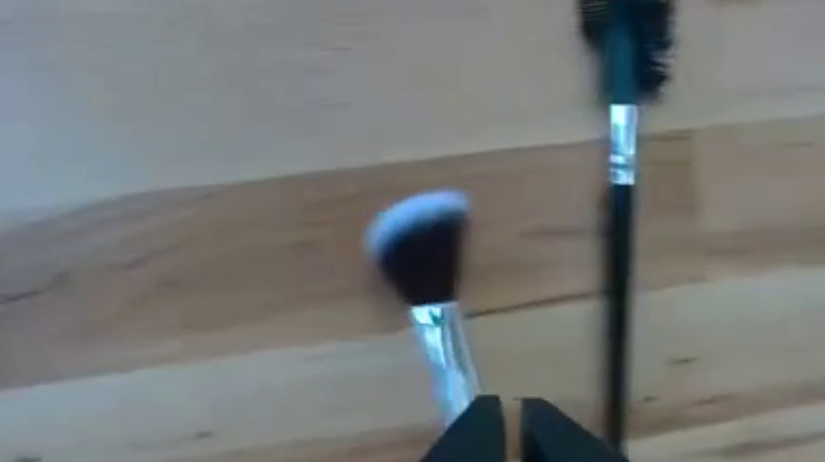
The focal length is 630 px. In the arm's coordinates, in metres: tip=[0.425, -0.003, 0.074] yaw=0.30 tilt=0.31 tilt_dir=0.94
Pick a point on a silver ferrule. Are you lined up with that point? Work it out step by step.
Silver ferrule: pixel (457, 372)
Where the gripper would land: (442, 354)
Offset right in the image ≈ 0.004 m
Offset up in the image ≈ -0.005 m
Image right, in the arm's axes = (cos(yaw), sin(yaw)) = (cos(0.30), sin(0.30)) = (0.955, 0.296)
Image up, in the arm's axes = (-sin(yaw), cos(yaw)) = (-0.296, 0.955)
Move = offset right × image right + offset up × image up = 0.004 × (0.955, 0.296) + (-0.005) × (-0.296, 0.955) = (0.005, -0.004) m
New position = tip + move = (0.425, -0.003) + (0.005, -0.004) = (0.430, -0.007) m
Distance to move = √(0.005² + (-0.004)²) = 0.006 m
Lined up (within 0.02 m)? 0.006 < 0.02, so yes
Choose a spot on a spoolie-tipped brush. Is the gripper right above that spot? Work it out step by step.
Spoolie-tipped brush: pixel (617, 199)
Where the gripper would land: (442, 354)
Offset right in the image ≈ 0.047 m
Offset up in the image ≈ 0.041 m
Image right, in the arm's axes = (cos(yaw), sin(yaw)) = (cos(0.30), sin(0.30)) = (0.955, 0.296)
Image up, in the arm's axes = (-sin(yaw), cos(yaw)) = (-0.296, 0.955)
Move = offset right × image right + offset up × image up = 0.047 × (0.955, 0.296) + 0.041 × (-0.296, 0.955) = (0.033, 0.053) m
New position = tip + move = (0.425, -0.003) + (0.033, 0.053) = (0.458, 0.050) m
Distance to move = √(0.033² + 0.053²) = 0.062 m
Lined up (within 0.02 m)? 0.062 ≥ 0.02, so no
